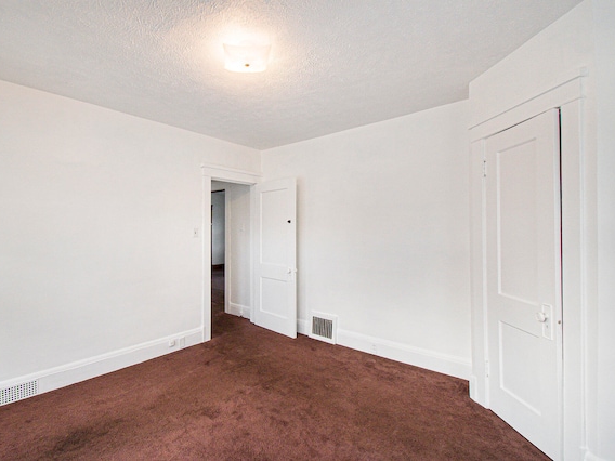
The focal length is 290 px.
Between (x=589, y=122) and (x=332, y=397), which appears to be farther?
(x=332, y=397)

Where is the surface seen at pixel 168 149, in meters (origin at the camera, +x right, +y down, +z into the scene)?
(-1.64, -0.95, 3.29)

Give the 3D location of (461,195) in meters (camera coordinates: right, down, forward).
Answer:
(1.46, -0.33, 2.76)

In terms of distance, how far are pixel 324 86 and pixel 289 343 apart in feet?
9.60

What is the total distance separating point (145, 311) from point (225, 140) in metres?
2.37

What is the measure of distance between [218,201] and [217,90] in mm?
7791

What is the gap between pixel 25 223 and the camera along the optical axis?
7.67 feet

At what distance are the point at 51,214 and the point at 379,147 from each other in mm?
3319

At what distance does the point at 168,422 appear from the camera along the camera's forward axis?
2.07 metres

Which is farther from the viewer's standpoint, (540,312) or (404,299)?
(404,299)

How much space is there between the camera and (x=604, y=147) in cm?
149

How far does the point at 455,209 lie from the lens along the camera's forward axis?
9.19 ft

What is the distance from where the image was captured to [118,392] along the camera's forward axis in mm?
2454

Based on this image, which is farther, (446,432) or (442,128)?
(442,128)

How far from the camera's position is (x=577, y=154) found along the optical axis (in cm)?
160

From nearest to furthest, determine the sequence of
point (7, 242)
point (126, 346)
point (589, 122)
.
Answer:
point (589, 122) < point (7, 242) < point (126, 346)

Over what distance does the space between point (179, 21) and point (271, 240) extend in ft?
9.33

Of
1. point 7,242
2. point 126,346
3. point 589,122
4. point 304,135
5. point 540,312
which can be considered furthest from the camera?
point 304,135

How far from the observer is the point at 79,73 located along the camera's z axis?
7.03ft

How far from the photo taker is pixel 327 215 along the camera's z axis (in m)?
3.74

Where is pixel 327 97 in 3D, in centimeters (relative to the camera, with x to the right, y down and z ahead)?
(18, -123, 265)

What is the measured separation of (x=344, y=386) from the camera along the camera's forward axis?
2.61m

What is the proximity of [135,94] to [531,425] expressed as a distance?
3.95 metres
